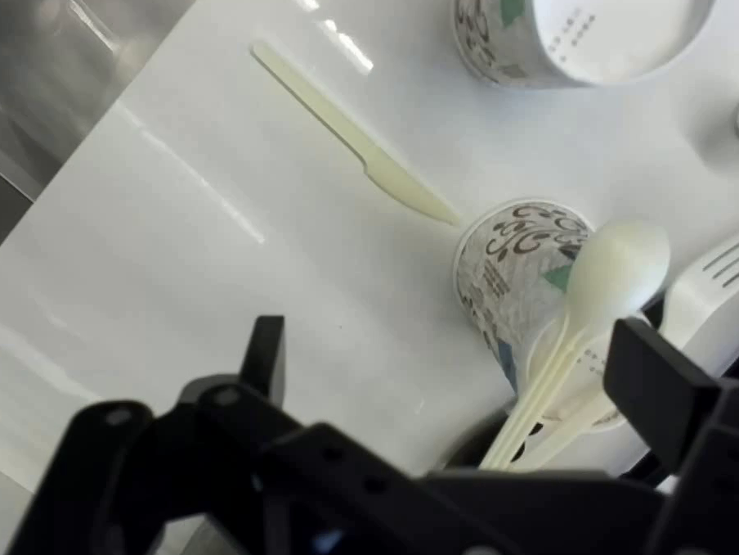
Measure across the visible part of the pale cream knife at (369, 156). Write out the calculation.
True span ≈ 14.1 cm
Opposite edges: (252, 51), (441, 221)
Apparent span = √((441 - 252)² + (221 - 51)²) = 254 px
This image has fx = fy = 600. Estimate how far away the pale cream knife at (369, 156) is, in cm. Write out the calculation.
Depth = focal length × true span / apparent span = 600 × 14.1 / 254 = 33.3 cm
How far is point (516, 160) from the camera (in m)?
0.334
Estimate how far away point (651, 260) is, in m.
0.228
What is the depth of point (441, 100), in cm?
32.3
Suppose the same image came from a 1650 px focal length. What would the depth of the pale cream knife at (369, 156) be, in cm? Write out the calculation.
Depth = focal length × true span / apparent span = 1650 × 14.1 / 254 = 91.6 cm
